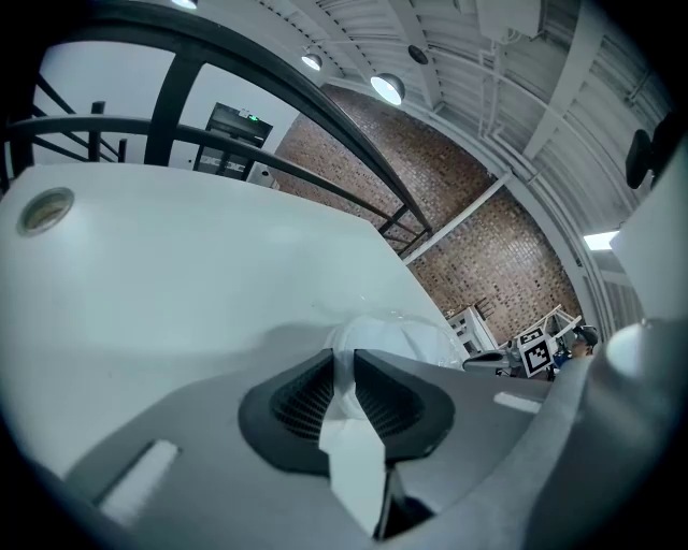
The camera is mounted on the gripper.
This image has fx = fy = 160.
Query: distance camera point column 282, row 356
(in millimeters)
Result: It's roughly 117 millimeters from the lens.
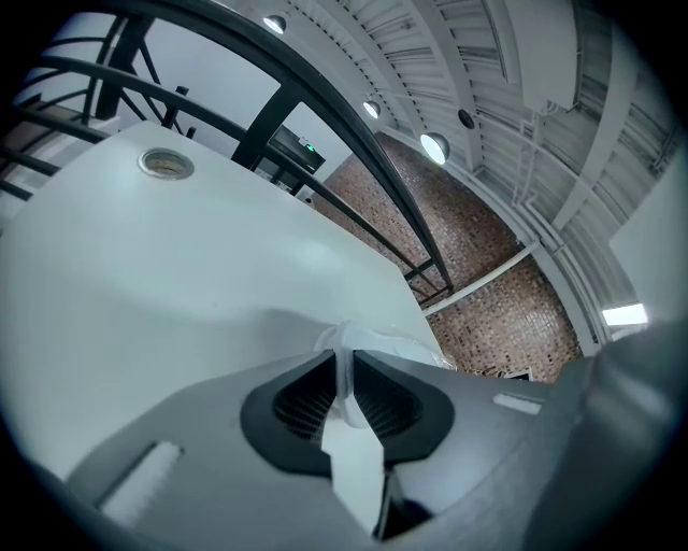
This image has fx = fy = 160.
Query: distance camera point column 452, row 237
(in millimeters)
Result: It's roughly 2651 millimeters from the lens.
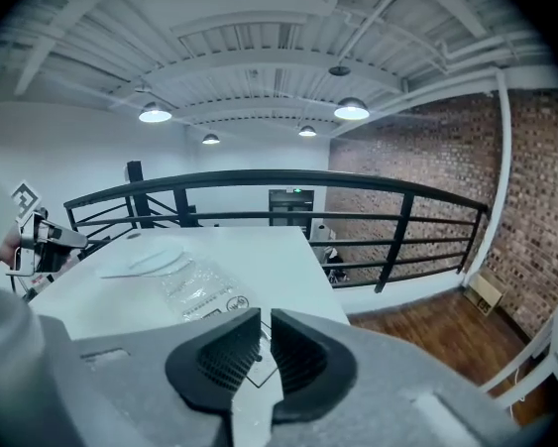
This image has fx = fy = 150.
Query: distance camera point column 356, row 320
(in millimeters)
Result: It's roughly 958 millimeters from the lens.
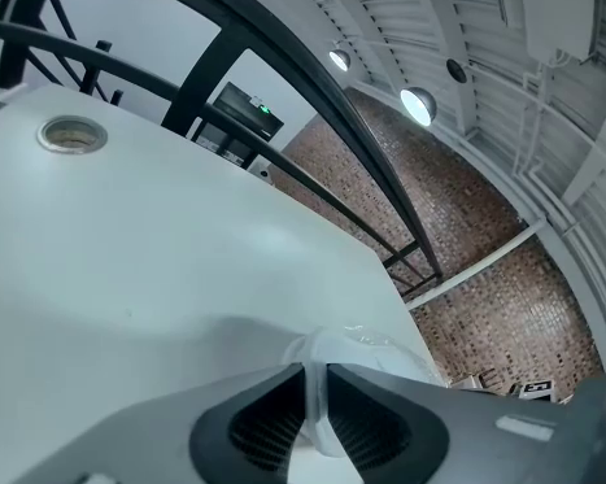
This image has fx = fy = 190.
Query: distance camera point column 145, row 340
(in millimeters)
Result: It's roughly 82 millimeters from the lens.
